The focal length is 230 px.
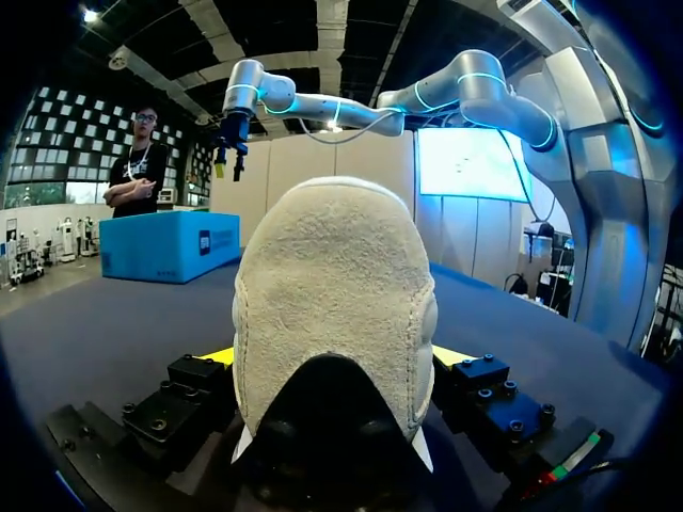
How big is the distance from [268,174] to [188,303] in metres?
2.342

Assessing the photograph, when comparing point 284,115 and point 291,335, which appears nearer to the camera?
point 291,335

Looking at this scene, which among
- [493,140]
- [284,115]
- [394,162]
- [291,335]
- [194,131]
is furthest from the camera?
[194,131]

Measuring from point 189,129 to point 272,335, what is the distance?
7.142 m

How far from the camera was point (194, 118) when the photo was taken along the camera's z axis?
435.4 centimetres

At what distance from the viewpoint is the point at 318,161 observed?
2.179m

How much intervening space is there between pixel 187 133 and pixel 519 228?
7599 millimetres

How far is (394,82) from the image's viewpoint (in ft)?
11.565

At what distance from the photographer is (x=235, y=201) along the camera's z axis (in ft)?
7.867

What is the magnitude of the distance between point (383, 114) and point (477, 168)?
55.73 inches

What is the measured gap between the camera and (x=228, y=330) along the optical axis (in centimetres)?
21.5

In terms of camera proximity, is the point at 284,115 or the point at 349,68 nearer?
the point at 284,115

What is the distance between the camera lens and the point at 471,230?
217.7cm

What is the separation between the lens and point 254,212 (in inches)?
94.25

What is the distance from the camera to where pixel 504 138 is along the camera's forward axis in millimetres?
395

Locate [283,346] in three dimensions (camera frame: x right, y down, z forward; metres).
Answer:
(-0.014, 0.021, 0.051)

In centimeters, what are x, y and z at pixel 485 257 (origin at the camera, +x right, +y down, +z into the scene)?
(165.9, -4.1, 219.5)

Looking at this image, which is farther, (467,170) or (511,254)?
(511,254)

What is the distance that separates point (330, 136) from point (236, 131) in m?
1.913

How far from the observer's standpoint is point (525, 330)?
0.204 metres

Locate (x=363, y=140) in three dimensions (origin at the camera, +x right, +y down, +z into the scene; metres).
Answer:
(0.240, -1.223, 2.042)

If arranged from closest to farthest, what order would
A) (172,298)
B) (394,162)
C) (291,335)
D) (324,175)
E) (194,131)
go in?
(291,335) → (172,298) → (394,162) → (324,175) → (194,131)

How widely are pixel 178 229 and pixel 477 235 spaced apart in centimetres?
260.3
